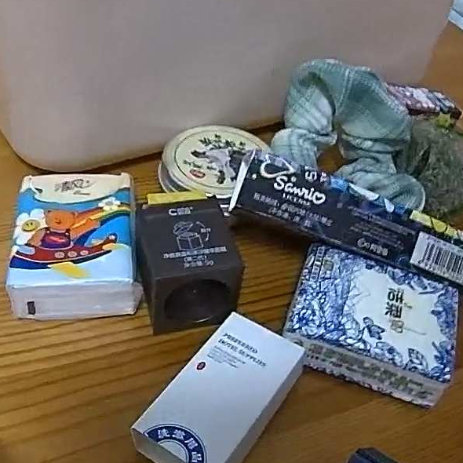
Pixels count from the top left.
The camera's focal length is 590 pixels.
Q1. Is the long black carton at (307, 202) closer to the left or right edge of the photo? Return JSON.
A1. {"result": "right"}

Q2. For someone looking through this camera's viewfinder, is the blue-patterned tissue pack at (377, 326) on their left or right? Return JSON.
A2. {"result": "right"}

Q3. If you guide a person sharing the camera's view toward the beige plastic bin at (128, 7) by clock directions, with 12 straight ahead, is it closer to 3 o'clock or 9 o'clock? Return JSON.
A3. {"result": "9 o'clock"}

